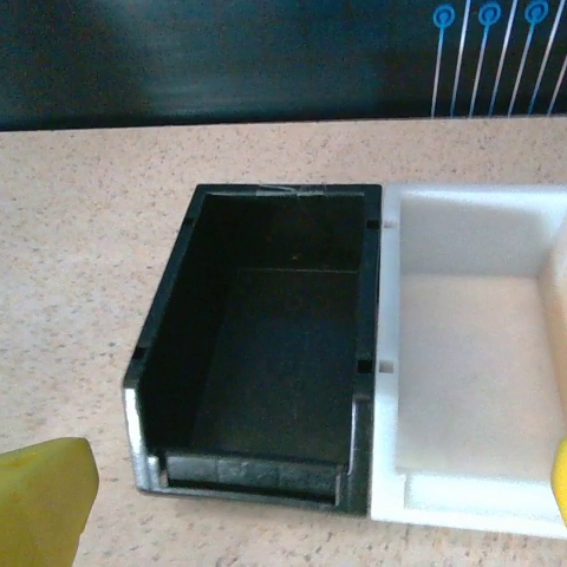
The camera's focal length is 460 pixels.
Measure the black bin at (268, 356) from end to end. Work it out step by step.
Physical span ≈ 17.8 cm
Edge pixels: (242, 493), (258, 187)
Apparent span = √((258 - 242)² + (493 - 187)²) = 306 px
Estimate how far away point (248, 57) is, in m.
0.425
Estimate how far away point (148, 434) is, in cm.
23.3
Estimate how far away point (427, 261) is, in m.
0.323
